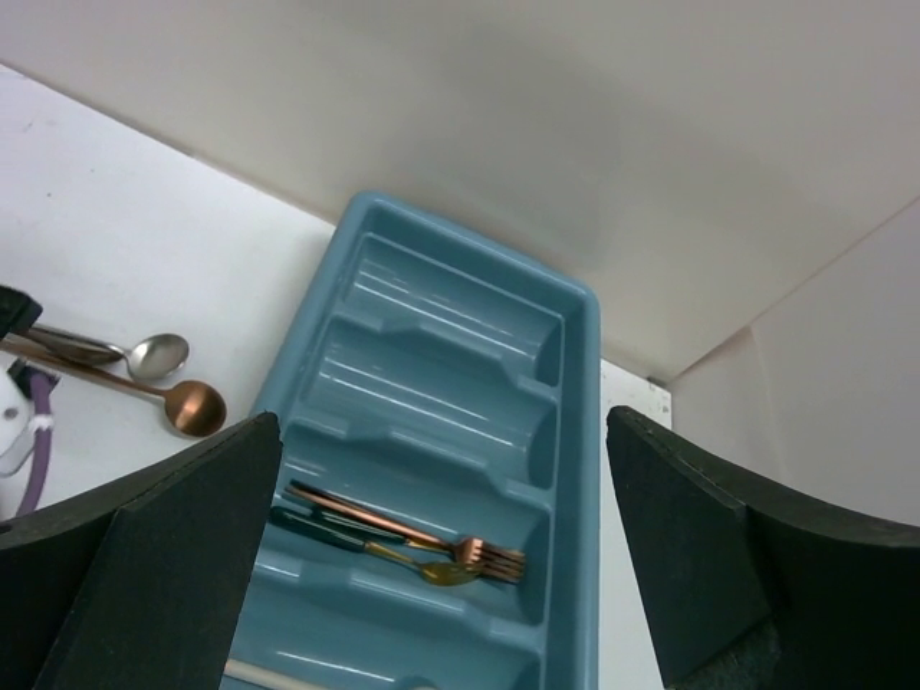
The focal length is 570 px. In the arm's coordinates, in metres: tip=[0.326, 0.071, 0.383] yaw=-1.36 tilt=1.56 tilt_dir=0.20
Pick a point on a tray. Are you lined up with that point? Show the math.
Tray: pixel (433, 381)
Spot straight below the gripper: (262, 664)
Offset right in the picture ≈ 0.110 m
Offset up in the picture ≈ 0.257 m
Picture right, in the arm's axes = (cos(yaw), sin(yaw)) = (cos(-1.36), sin(-1.36)) = (0.209, -0.978)
Picture up, in the arm's axes = (-sin(yaw), cos(yaw)) = (0.978, 0.209)
Move = offset right * picture right + offset up * picture up = 0.110 * (0.209, -0.978) + 0.257 * (0.978, 0.209) = (0.274, -0.054) m
Goal = tip + move = (0.326, 0.071) + (0.274, -0.054) = (0.600, 0.017) m
Length of the move = sqrt(0.274^2 + (-0.054)^2) = 0.279 m
Lined up (within 0.02 m)? 0.279 >= 0.02, so no
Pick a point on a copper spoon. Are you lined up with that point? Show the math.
Copper spoon: pixel (193, 403)
Spot straight below the gripper: (262, 664)
Offset right in the picture ≈ -0.098 m
Offset up in the picture ≈ 0.191 m
Picture right, in the arm's axes = (cos(yaw), sin(yaw)) = (cos(-1.36), sin(-1.36)) = (0.209, -0.978)
Picture up, in the arm's axes = (-sin(yaw), cos(yaw)) = (0.978, 0.209)
Move = offset right * picture right + offset up * picture up = -0.098 * (0.209, -0.978) + 0.191 * (0.978, 0.209) = (0.166, 0.136) m
Goal = tip + move = (0.326, 0.071) + (0.166, 0.136) = (0.492, 0.207) m
Length of the move = sqrt(0.166^2 + 0.136^2) = 0.215 m
Lined up (within 0.02 m)? 0.215 >= 0.02, so no
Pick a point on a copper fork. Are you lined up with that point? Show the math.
Copper fork: pixel (503, 564)
Spot straight below the gripper: (262, 664)
Offset right in the picture ≈ 0.187 m
Offset up in the picture ≈ 0.089 m
Picture right, in the arm's axes = (cos(yaw), sin(yaw)) = (cos(-1.36), sin(-1.36)) = (0.209, -0.978)
Picture up, in the arm's axes = (-sin(yaw), cos(yaw)) = (0.978, 0.209)
Move = offset right * picture right + offset up * picture up = 0.187 * (0.209, -0.978) + 0.089 * (0.978, 0.209) = (0.126, -0.164) m
Goal = tip + move = (0.326, 0.071) + (0.126, -0.164) = (0.452, -0.093) m
Length of the move = sqrt(0.126^2 + (-0.164)^2) = 0.207 m
Lined up (within 0.02 m)? 0.207 >= 0.02, so no
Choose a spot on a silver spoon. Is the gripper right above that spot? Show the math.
Silver spoon: pixel (158, 355)
Spot straight below the gripper: (262, 664)
Offset right in the picture ≈ -0.137 m
Offset up in the picture ≈ 0.227 m
Picture right, in the arm's axes = (cos(yaw), sin(yaw)) = (cos(-1.36), sin(-1.36)) = (0.209, -0.978)
Picture up, in the arm's axes = (-sin(yaw), cos(yaw)) = (0.978, 0.209)
Move = offset right * picture right + offset up * picture up = -0.137 * (0.209, -0.978) + 0.227 * (0.978, 0.209) = (0.193, 0.181) m
Goal = tip + move = (0.326, 0.071) + (0.193, 0.181) = (0.519, 0.252) m
Length of the move = sqrt(0.193^2 + 0.181^2) = 0.265 m
Lined up (within 0.02 m)? 0.265 >= 0.02, so no
